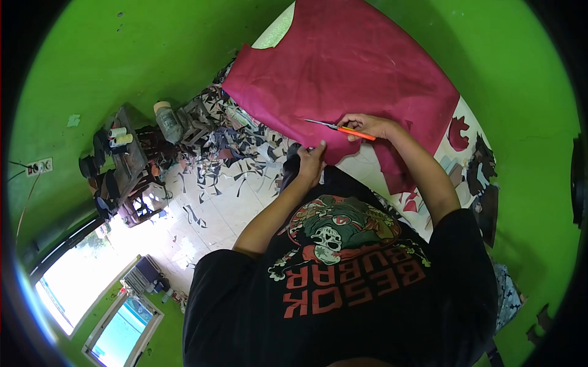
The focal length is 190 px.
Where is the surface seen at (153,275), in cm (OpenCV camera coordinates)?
(-194.6, 126.5, 173.3)

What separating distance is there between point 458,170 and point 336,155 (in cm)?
58.6

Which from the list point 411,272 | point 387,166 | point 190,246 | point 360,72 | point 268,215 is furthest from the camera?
point 190,246

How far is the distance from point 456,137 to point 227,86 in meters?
0.921

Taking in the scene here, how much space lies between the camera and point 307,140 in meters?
0.575

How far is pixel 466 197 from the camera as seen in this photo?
0.603 m

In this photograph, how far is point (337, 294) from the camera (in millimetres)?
193

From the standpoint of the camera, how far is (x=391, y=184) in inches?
24.97

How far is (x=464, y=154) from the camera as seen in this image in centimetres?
57.8

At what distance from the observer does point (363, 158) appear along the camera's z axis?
62.2 centimetres

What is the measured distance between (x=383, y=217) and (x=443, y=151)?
51.7 centimetres

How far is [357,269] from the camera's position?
8.82 inches

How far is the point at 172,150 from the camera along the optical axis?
47.23 inches

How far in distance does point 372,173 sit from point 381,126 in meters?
0.232

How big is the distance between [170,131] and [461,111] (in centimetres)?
143.0

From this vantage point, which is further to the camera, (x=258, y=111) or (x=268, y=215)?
(x=258, y=111)

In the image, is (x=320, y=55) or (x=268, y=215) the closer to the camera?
(x=268, y=215)

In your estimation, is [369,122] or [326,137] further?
[326,137]

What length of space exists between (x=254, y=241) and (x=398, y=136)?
0.423 metres

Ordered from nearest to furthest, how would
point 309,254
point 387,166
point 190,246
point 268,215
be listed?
point 309,254 → point 268,215 → point 387,166 → point 190,246

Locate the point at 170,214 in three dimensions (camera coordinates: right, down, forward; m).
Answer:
(-1.306, 0.333, 1.581)

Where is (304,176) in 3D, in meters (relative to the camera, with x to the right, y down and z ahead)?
(0.014, -0.014, 0.500)

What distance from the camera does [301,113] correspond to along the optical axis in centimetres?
55.0
